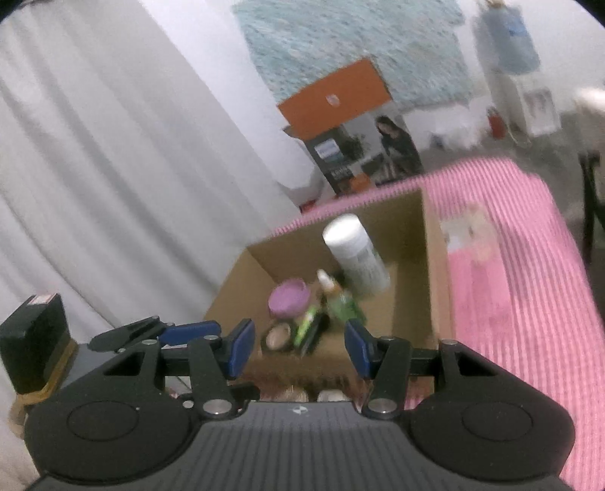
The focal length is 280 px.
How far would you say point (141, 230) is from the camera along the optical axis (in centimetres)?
110.9

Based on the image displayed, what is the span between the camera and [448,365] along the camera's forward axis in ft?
0.227

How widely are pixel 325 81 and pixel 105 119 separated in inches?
39.34

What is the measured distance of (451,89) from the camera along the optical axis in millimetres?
1227

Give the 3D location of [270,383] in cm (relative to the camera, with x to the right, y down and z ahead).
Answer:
(-3.5, 14.1, 29.4)

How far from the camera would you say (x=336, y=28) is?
1.198 m

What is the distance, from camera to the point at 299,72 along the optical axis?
1.466 metres

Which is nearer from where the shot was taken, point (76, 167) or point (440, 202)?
point (440, 202)

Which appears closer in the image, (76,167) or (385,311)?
(385,311)

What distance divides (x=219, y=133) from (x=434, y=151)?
4.045ft

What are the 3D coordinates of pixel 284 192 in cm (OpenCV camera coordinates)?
(-9.2, -35.8, 151.2)

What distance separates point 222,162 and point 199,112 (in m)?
0.323

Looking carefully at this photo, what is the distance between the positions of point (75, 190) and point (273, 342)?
3.569 feet

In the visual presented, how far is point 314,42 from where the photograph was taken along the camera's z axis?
129.5 centimetres

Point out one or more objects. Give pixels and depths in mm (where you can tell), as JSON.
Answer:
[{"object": "round compact", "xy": [278, 335], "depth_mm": 409}, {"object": "open cardboard box", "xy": [423, 241]}, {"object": "green dropper bottle", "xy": [342, 306], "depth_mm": 317}, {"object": "tall white bottle", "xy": [355, 257], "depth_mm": 328}, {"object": "white curtain", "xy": [113, 150], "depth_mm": 997}, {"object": "pink jar", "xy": [289, 298], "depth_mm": 459}]

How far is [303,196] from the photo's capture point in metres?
1.637

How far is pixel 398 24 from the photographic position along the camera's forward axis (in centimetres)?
107.4

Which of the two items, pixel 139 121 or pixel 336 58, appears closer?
pixel 139 121
